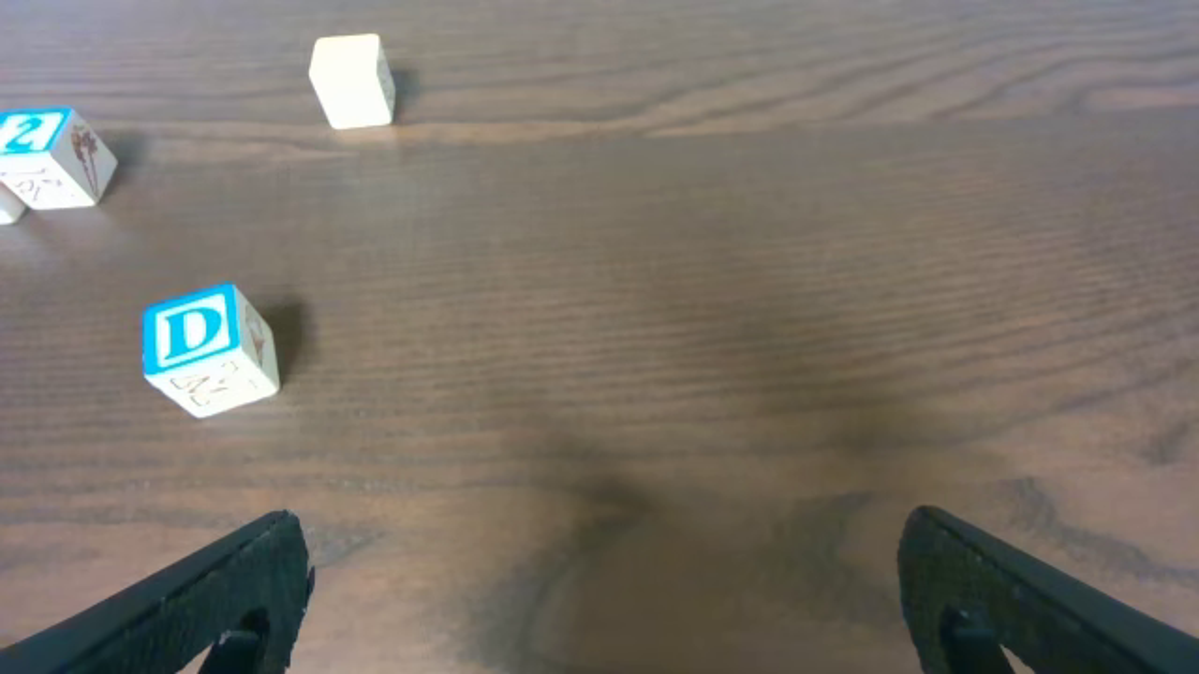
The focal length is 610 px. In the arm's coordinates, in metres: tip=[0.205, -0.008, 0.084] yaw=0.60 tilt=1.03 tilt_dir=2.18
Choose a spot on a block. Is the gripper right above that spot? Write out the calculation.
Block: at (210, 366)
Where the gripper would land: (600, 644)
Error right in the picture ≈ -0.125 m
Error up in the picture ≈ 0.076 m
Picture right, in the arm's axes = (cos(yaw), sin(yaw)) = (cos(0.60), sin(0.60)) = (0.825, 0.565)
Picture up, in the arm's axes = (-sin(yaw), cos(yaw)) = (-0.565, 0.825)
Move = error right · picture right + error up · picture up = -0.125 · (0.825, 0.565) + 0.076 · (-0.565, 0.825) = (-0.146, -0.008) m
Target = tip + move = (0.205, -0.008) + (-0.146, -0.008) = (0.059, -0.016) m
Distance to move = √((-0.146)² + (-0.008)²) = 0.146 m
Lined up (within 0.02 m)? 0.146 ≥ 0.02, so no
